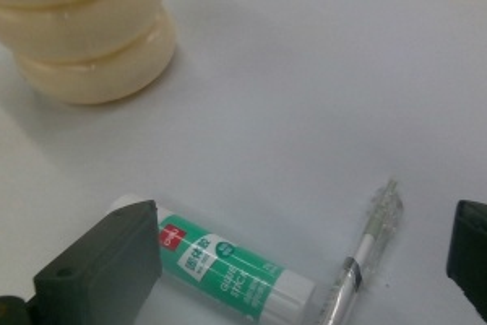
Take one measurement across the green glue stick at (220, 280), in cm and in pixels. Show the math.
True size ≈ 2.3 cm
Opposite edges: (212, 298), (237, 247)
Size in the image = √((237 − 212)² + (298 − 247)²) = 57 px
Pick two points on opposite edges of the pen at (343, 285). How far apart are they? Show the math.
True size ≈ 1.1 cm
Opposite edges: (335, 282), (358, 293)
Size in the image = √((358 − 335)² + (293 − 282)²) = 25 px
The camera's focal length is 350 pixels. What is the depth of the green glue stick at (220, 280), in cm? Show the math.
Distance = focal length × true size / size in the image = 350 × 2.3 / 57 = 14.1 cm
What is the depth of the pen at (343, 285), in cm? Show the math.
Distance = focal length × true size / size in the image = 350 × 1.1 / 25 = 15.4 cm
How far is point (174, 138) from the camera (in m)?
0.209
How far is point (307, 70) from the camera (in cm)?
23.8
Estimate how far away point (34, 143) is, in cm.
21.1
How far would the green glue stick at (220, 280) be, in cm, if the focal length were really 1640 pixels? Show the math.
Distance = focal length × true size / size in the image = 1640 × 2.3 / 57 = 66.2 cm
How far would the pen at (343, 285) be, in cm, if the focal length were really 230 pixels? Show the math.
Distance = focal length × true size / size in the image = 230 × 1.1 / 25 = 10.1 cm
